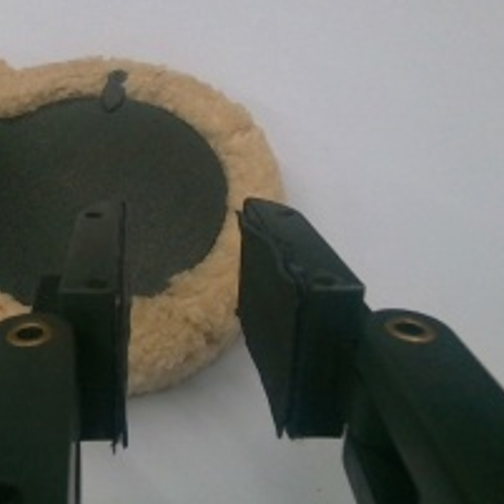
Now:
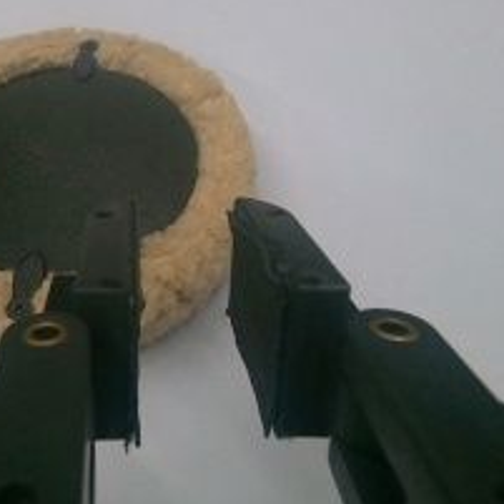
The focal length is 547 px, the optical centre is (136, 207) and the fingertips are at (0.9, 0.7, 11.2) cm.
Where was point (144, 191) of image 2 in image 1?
[172, 228]
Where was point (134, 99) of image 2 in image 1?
[163, 131]
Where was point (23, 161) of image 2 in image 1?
[51, 193]
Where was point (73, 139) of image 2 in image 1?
[101, 171]
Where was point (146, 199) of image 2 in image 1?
[174, 236]
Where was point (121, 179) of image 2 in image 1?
[149, 214]
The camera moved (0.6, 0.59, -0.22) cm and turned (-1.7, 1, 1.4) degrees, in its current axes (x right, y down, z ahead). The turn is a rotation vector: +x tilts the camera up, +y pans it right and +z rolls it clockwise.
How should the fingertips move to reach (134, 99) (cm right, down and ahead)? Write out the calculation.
Match in image 1: (163, 131)
Lens distortion: small
Without the rotation = (163, 131) rotated by (1.7, -1, -1.4) degrees = (151, 114)
Disparity in x = 151 − 134 = 17 px
Pixels from centre = 151 − 136 = 15 px
Depth = (focal length × move right − pixels from centre × move ahead) ÷ disparity = (547 × 0.6 − 15 × (-0.22)) ÷ 17 = (328.2 − (-3.3)) ÷ 17 = 331.5 ÷ 17 = 19.5 cm
Right of the camera = (x − centre x) × depth ÷ focal length = (134 − 136) × 19.5 ÷ 547 = -0.1 cm
Down from the camera = (y − centre y) × depth ÷ focal length = (99 − 207) × 19.5 ÷ 547 = -3.9 cm
From the fingertips = (right, down, depth) − fingertips = (-0.1, -3.9, 19.5) − (0.9, 0.7, 11.2) = (-1.0, -4.6, 8.3) cm
Would the fingertips close on that exact spot? no
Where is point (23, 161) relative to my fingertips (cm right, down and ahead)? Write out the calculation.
Match in image 1: (51, 193)
Lens distortion: small
Without the rotation = (51, 193) rotated by (1.7, -1, -1.4) degrees = (41, 179)
Disparity in x = 41 − 23 = 18 px
Pixels from centre = 41 − 136 = -95 px
Depth = (focal length × move right − pixels from centre × move ahead) ÷ disparity = (547 × 0.6 − (-95) × (-0.22)) ÷ 18 = (328.2 − 20.9) ÷ 18 = 307.3 ÷ 18 = 17.1 cm
Right of the camera = (x − centre x) × depth ÷ focal length = (23 − 136) × 17.1 ÷ 547 = -3.5 cm
Down from the camera = (y − centre y) × depth ÷ focal length = (161 − 207) × 17.1 ÷ 547 = -1.4 cm
From the fingertips = (right, down, depth) − fingertips = (-3.5, -1.4, 17.1) − (0.9, 0.7, 11.2) = (-4.4, -2.1, 5.9) cm
Would the fingertips close on that exact spot? no
